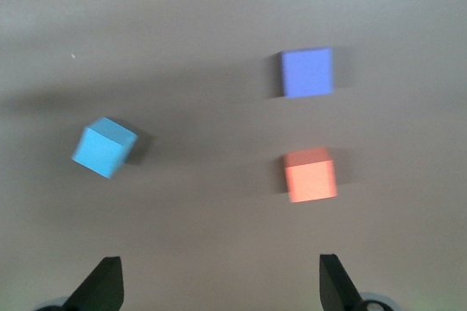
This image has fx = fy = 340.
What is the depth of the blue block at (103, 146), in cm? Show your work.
True size ≈ 8.1 cm
Edges: (91, 169), (116, 123)
Size in pixels = √((116 − 91)² + (169 − 123)²) = 52 px
Depth = focal length × true size ÷ size in pixels = 340 × 8.1 ÷ 52 = 53.0 cm
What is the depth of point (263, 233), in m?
0.605
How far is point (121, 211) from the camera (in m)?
0.607
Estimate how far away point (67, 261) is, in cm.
65.2
